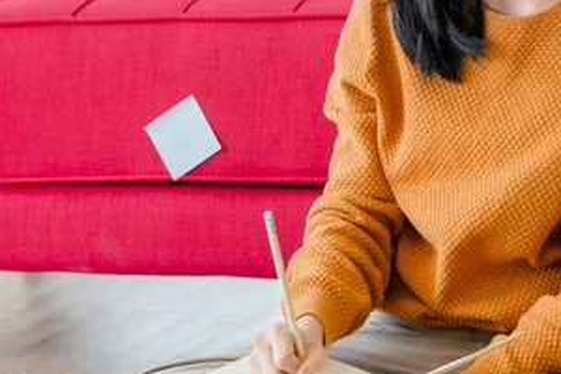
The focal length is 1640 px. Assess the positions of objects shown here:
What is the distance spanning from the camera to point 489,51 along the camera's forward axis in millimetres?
1537

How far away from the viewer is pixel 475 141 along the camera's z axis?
60.2 inches

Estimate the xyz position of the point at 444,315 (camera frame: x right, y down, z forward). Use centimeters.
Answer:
(15, 12, 154)

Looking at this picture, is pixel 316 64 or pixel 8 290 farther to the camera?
pixel 8 290

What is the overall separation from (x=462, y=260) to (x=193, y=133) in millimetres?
743

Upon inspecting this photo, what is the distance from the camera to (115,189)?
227cm

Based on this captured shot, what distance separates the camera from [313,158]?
6.98ft

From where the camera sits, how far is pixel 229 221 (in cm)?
220

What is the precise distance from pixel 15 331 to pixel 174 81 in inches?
25.7

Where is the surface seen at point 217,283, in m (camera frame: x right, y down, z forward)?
(-0.11, 0.17, 2.96)

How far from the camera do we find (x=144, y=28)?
7.31ft

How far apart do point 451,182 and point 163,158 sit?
2.43 feet

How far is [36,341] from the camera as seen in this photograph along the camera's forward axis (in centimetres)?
259

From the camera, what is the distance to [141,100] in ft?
7.29

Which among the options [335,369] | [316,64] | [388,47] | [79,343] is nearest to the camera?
[335,369]

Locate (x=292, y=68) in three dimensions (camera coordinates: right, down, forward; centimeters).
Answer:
(2, -15, 213)

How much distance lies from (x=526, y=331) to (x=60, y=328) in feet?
4.48

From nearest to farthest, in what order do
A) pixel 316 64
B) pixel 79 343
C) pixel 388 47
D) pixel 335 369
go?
pixel 335 369 → pixel 388 47 → pixel 316 64 → pixel 79 343

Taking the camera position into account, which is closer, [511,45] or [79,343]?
[511,45]

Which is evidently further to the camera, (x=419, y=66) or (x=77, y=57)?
(x=77, y=57)

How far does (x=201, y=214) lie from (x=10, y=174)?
0.95ft

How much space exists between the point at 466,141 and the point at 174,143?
74 cm

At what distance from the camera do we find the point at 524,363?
4.68ft
